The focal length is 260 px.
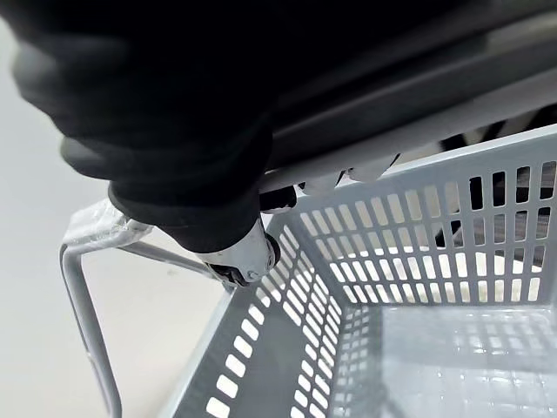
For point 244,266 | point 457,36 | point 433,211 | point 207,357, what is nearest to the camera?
point 457,36

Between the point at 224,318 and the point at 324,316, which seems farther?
the point at 324,316

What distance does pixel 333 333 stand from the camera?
31.7 centimetres

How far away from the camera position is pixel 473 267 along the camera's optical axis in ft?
0.81

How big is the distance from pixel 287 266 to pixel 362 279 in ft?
0.48

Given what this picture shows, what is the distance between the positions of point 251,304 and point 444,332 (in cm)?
21.8

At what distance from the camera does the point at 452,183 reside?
0.668 feet

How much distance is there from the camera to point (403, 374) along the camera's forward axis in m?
0.27

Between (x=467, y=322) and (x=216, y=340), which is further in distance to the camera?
(x=467, y=322)

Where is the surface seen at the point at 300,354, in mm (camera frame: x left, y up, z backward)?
(-30, -142, -270)

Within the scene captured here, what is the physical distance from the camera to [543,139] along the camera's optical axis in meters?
0.15

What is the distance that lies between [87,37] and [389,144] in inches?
2.58

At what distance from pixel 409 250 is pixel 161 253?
24.0cm

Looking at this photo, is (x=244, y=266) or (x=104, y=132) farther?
(x=244, y=266)

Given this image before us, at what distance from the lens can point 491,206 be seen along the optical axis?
7.83 inches

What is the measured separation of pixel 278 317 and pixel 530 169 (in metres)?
0.23

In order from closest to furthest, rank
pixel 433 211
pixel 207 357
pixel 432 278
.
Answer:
pixel 207 357
pixel 433 211
pixel 432 278

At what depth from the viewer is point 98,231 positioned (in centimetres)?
9.6

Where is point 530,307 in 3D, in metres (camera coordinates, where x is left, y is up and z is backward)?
(-0.254, -0.089, -0.253)

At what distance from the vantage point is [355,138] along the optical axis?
0.07 meters

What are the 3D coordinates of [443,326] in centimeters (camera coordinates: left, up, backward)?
(-18.7, -11.9, -28.5)

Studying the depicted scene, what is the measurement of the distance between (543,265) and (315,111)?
28.8 cm

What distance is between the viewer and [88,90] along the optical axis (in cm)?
4.6
